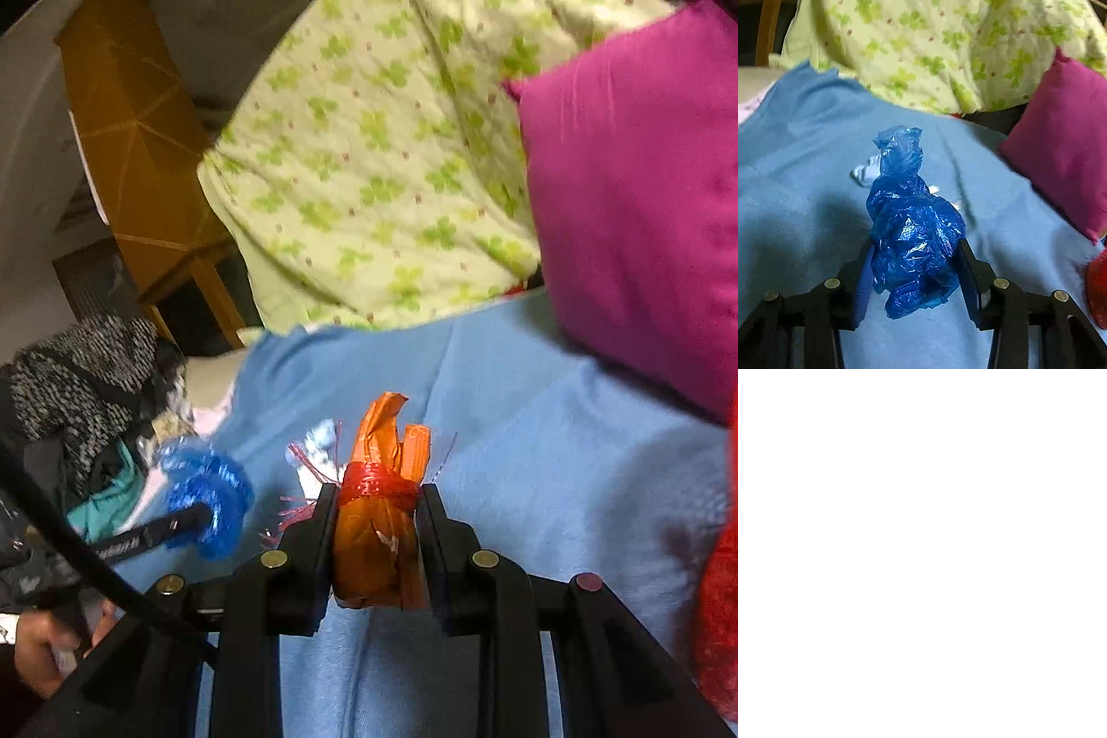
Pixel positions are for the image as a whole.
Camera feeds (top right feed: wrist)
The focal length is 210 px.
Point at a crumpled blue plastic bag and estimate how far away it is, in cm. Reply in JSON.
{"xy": [910, 229], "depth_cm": 10.4}
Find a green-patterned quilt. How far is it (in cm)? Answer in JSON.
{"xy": [931, 31], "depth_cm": 70.6}
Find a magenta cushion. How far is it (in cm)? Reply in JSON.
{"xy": [1084, 146], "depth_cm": 32.7}
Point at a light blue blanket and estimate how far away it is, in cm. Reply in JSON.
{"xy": [760, 202], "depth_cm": 23.1}
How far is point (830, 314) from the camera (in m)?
0.060
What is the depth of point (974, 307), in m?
0.070
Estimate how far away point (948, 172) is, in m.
0.393
